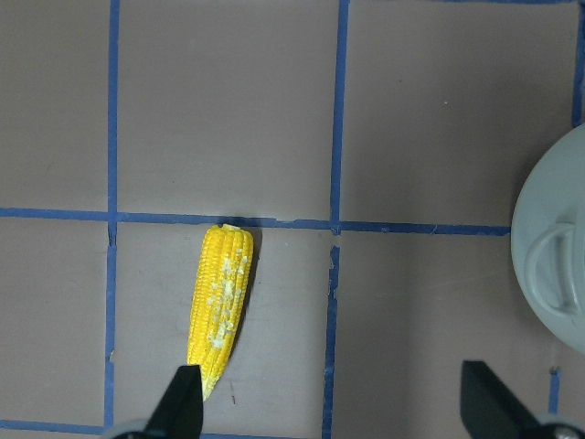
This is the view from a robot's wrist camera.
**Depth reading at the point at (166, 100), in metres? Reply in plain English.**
That's 0.445 meters.

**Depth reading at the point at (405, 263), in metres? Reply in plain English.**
That's 0.445 meters.

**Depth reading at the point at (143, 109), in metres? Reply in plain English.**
That's 0.446 meters.

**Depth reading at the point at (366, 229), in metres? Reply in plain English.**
That's 0.445 meters.

